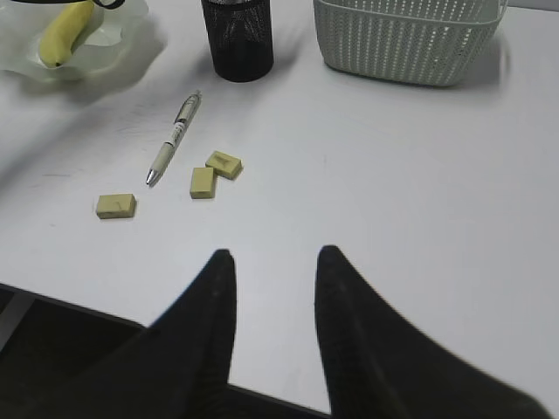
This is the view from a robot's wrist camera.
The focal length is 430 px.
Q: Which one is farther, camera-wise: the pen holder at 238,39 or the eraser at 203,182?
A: The pen holder.
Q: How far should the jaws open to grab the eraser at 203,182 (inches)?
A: About 0.9 inches.
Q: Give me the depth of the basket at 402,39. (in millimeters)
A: About 436 millimeters.
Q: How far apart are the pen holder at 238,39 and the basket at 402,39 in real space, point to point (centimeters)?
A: About 17.3 centimeters.
